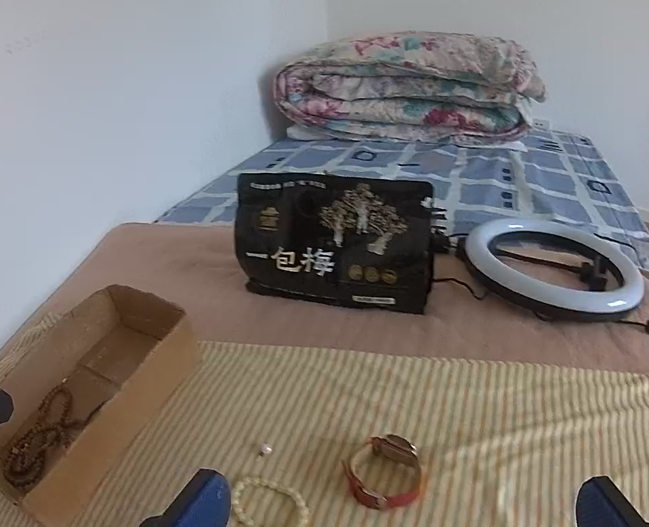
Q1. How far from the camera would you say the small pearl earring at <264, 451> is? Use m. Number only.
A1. 0.320

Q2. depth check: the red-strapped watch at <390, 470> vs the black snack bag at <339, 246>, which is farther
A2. black snack bag

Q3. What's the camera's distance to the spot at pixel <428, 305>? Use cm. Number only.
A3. 47.0

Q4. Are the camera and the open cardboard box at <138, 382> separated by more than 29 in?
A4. no

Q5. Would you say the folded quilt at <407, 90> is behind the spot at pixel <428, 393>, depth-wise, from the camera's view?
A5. yes

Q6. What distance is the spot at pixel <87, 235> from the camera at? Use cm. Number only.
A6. 70.7

